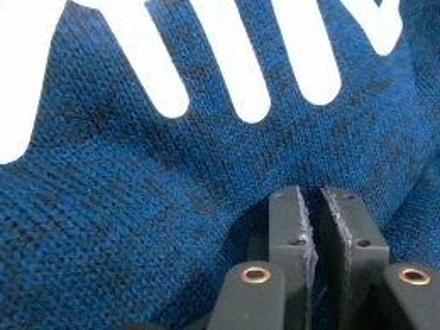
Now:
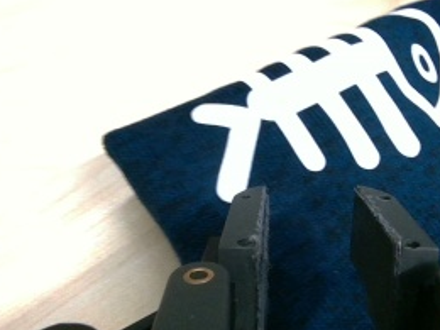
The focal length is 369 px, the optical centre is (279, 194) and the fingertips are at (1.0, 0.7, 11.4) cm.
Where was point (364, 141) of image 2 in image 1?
[255, 77]
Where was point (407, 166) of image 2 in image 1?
[308, 120]
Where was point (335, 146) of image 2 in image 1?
[207, 79]
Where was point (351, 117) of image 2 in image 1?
[238, 30]
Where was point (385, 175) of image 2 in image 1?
[272, 133]
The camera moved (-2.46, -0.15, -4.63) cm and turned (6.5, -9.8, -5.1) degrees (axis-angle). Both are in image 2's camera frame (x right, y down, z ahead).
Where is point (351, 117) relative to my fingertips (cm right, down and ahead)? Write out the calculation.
In image 1: (238, 30)
Lens distortion: small
Corrected for the turn = (238, 30) rotated by (-6.5, 9.8, 5.1) degrees = (314, 78)
Disparity in y = 78 - 117 = -39 px
Pixels from centre = 78 - 194 = -116 px
Depth = (focal length × move down - pixels from centre × move ahead) / disparity = (369 × (-0.15) - (-116) × (-4.63)) / (-39) = (-55.35 - 537.08) / (-39) = -592.43 / (-39) = 15.2 cm
Right of the camera = (x - centre x) × depth / focal length = (351 - 279) × 15.2 / 369 = 3.0 cm
Down from the camera = (y - centre y) × depth / focal length = (117 - 194) × 15.2 / 369 = -3.2 cm
From the fingertips = (right, down, depth) - fingertips = (3.0, -3.2, 15.2) - (1.0, 0.7, 11.4) = (2.0, -3.9, 3.8) cm
If I closed now, would that point be between the fingertips? no
